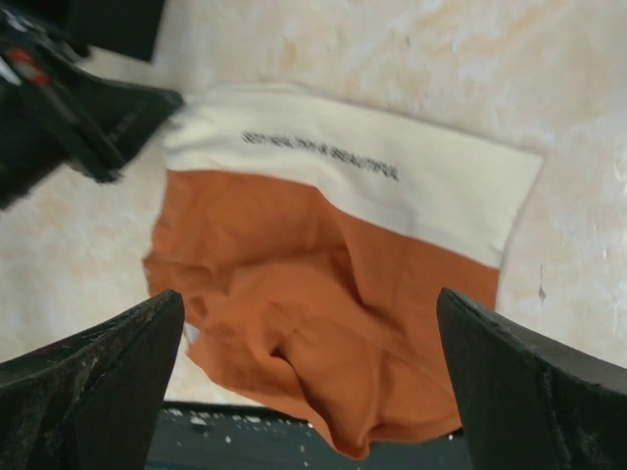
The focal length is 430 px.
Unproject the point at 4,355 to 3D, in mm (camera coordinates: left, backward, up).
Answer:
(394, -541, -155)

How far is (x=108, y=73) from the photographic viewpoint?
0.396m

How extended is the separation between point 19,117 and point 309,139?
0.185 meters

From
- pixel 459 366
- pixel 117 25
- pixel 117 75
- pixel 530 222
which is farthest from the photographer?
pixel 117 75

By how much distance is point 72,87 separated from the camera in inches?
11.14

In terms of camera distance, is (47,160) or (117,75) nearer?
(47,160)

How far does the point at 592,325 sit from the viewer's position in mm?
249

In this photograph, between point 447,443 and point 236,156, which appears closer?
point 447,443

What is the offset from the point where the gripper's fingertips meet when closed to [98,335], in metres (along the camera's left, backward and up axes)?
(0.048, 0.052, -0.002)

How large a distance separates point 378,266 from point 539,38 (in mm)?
171

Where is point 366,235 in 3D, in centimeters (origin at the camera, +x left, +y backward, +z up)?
(-3.8, -30.2, 0.0)

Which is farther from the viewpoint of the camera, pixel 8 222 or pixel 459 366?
pixel 8 222

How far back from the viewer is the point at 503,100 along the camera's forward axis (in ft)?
0.837

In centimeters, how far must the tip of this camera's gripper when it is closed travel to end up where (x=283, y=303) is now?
19.2

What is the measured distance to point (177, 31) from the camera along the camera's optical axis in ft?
1.163

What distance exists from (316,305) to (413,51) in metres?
0.189

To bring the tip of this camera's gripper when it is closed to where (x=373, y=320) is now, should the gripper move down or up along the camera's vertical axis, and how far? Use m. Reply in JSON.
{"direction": "down", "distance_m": 0.040}

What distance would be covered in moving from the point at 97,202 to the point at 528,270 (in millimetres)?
391

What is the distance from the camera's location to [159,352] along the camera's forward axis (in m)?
0.124

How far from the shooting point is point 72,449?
0.266 ft

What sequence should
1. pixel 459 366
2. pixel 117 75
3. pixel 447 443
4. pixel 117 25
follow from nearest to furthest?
pixel 459 366, pixel 447 443, pixel 117 25, pixel 117 75

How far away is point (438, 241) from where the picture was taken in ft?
0.929

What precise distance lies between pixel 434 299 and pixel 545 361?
20.8cm

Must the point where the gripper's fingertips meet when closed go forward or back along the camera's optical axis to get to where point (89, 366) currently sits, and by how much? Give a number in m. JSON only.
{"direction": "back", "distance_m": 0.062}

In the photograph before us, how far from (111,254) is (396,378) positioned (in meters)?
0.302

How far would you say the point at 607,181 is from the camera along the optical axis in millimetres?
237

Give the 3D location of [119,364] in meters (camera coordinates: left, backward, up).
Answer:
(0.045, -0.099, -0.030)
